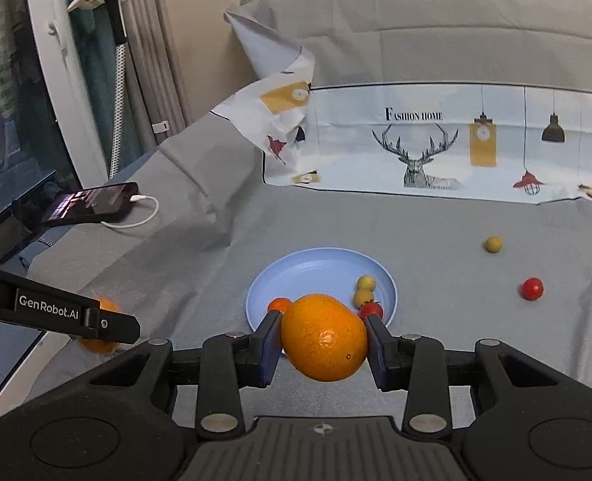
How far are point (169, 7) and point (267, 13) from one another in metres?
0.475

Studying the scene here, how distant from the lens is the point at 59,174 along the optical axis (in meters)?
1.942

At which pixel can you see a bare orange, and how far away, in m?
[324,336], 0.113 m

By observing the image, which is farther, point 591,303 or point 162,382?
point 591,303

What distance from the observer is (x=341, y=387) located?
36.7 centimetres

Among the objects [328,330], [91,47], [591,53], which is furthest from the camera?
[91,47]

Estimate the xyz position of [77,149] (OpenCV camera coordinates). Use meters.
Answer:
(-0.759, -0.307, 1.028)

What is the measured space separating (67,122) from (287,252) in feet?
3.131

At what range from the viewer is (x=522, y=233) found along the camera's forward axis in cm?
50.7

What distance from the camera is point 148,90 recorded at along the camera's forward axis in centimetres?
92.2

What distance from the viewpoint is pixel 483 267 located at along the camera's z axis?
472mm

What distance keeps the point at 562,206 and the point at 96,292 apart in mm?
757

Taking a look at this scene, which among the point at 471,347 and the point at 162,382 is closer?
the point at 162,382

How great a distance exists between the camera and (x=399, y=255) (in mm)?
528

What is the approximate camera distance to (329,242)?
0.581 meters

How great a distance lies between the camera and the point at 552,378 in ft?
0.202

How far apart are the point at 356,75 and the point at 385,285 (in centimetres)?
49.4

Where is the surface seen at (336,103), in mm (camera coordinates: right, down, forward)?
(87, -310, 756)
